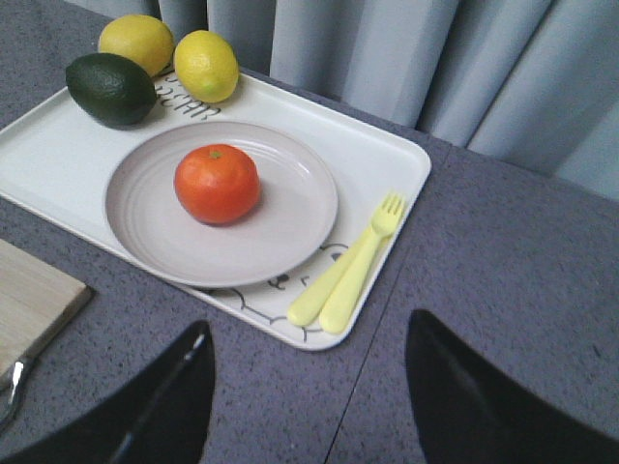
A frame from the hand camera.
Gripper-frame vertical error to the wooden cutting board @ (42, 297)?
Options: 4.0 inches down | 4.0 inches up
4.0 inches down
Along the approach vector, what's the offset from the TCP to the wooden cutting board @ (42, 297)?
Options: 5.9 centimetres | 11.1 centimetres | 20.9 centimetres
20.9 centimetres
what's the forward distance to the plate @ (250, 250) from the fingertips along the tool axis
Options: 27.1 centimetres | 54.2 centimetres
27.1 centimetres
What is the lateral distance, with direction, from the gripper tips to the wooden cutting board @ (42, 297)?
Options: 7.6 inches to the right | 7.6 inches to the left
7.6 inches to the left
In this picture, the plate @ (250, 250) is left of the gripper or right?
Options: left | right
left
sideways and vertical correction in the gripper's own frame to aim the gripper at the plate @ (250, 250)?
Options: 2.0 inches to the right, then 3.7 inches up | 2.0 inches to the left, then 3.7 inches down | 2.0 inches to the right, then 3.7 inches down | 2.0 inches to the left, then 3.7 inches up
2.0 inches to the left, then 3.7 inches down
